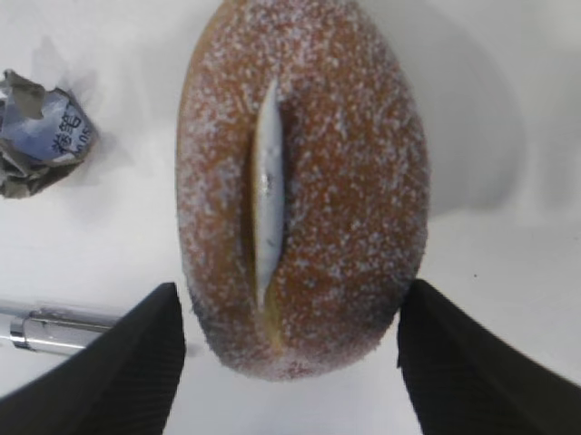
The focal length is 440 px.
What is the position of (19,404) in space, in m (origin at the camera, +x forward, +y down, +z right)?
(0.067, 0.031, -0.041)

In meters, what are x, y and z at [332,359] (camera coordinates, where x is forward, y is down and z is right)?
(0.103, 0.037, 0.009)

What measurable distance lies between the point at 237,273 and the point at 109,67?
0.311 ft

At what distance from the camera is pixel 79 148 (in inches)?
5.83

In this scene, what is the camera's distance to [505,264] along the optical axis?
0.511ft

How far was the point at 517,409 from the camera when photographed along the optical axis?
6.4 cm

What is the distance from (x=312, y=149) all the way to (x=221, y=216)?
22 millimetres

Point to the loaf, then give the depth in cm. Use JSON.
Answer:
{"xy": [336, 181], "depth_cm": 8.9}

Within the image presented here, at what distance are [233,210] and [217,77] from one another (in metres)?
0.026

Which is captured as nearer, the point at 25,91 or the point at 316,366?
the point at 316,366

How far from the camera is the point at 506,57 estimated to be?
0.138 metres

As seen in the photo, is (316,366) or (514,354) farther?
(316,366)

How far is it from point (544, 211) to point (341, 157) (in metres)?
0.097

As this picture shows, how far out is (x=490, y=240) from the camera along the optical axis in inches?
6.06

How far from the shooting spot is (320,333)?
9.7 centimetres

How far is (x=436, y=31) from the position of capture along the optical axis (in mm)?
137

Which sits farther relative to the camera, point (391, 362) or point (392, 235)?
point (391, 362)

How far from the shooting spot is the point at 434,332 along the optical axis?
0.310 ft
